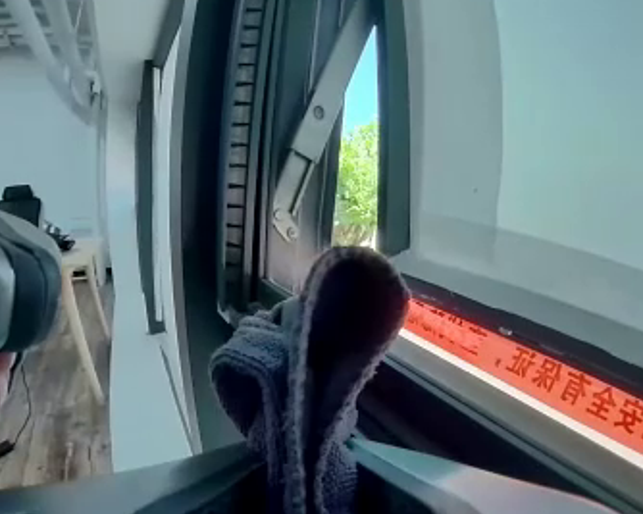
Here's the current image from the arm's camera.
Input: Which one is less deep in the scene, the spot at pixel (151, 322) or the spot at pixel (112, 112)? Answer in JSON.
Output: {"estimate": "spot at pixel (151, 322)"}
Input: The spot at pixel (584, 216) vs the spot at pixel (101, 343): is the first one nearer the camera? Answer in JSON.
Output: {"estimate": true}
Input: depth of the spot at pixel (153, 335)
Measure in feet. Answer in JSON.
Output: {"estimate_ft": 5.6}
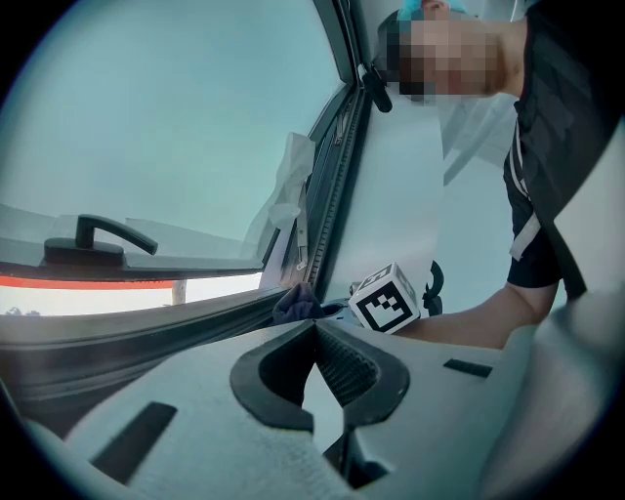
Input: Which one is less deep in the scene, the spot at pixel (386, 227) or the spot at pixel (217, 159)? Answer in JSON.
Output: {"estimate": "spot at pixel (217, 159)"}
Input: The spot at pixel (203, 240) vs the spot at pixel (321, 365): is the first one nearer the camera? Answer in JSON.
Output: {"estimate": false}
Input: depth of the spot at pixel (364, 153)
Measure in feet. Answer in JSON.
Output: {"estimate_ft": 1.4}
